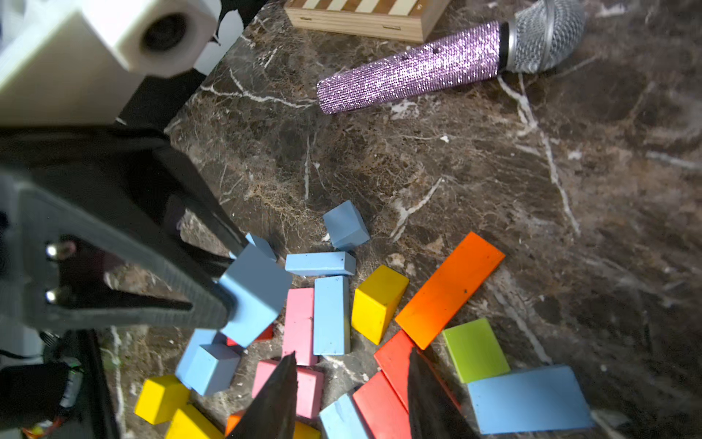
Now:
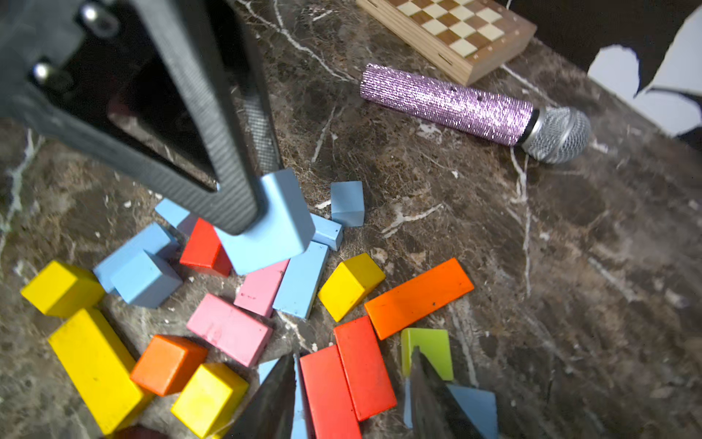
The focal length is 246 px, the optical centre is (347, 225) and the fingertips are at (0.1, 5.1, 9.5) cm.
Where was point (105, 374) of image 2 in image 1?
out of view
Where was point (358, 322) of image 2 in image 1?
[395, 339]
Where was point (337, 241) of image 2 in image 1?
[347, 267]
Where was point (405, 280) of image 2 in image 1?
[430, 275]
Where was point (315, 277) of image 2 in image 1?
[341, 309]
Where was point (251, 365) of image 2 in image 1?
[315, 413]
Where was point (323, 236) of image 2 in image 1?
[332, 269]
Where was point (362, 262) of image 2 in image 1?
[379, 278]
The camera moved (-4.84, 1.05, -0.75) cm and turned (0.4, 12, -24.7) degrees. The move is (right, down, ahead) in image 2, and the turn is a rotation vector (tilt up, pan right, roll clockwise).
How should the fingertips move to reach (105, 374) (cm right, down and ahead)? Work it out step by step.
Match in image 1: out of view, so can't triangulate
Depth ≈ 18.0 cm
Right of the camera ≈ -17.8 cm
Down from the camera ≈ 10.2 cm
Offset = (right, down, depth) - fingertips = (-17.8, 10.2, 18.0) - (0.1, 5.1, 9.5) = (-17.9, 5.1, 8.5) cm
Between the fingers? no
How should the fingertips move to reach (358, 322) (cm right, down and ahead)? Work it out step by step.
Match in image 1: (395, 339)
Lens distortion: small
Corrected for the turn = (395, 339) rotated by (-0.4, -12, 24.7) degrees = (292, 340)
Disparity in x = 292 - 358 = -66 px
Pixels from centre = 292 - 347 = -55 px
Depth = (focal length × move right - pixels from centre × move ahead) / disparity = (246 × (-4.84) - (-55) × (-0.75)) / (-66) = (-1190.64 - 41.25) / (-66) = -1231.89 / (-66) = 18.7 cm
Right of the camera ≈ 0.8 cm
Down from the camera ≈ 6.8 cm
Offset = (right, down, depth) - fingertips = (0.8, 6.8, 18.7) - (0.1, 5.1, 9.5) = (0.7, 1.7, 9.2) cm
Between the fingers? no
